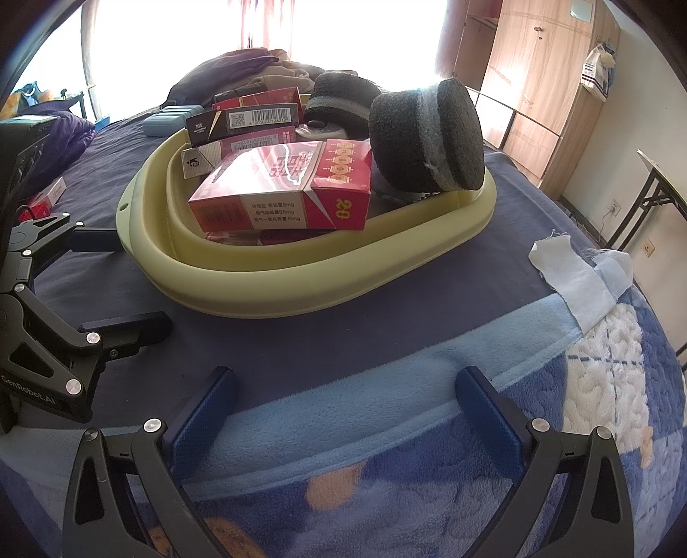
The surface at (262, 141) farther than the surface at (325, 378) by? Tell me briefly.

0.042 meters, approximately.

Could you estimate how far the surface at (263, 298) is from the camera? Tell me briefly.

Looks like 0.087 meters.

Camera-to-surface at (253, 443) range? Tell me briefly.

It's roughly 0.095 meters from the lens.

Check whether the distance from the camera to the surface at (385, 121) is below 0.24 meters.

yes

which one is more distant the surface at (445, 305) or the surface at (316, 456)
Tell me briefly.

The surface at (445, 305) is more distant.

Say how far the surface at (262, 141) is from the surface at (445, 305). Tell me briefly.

Close to 0.164 meters.

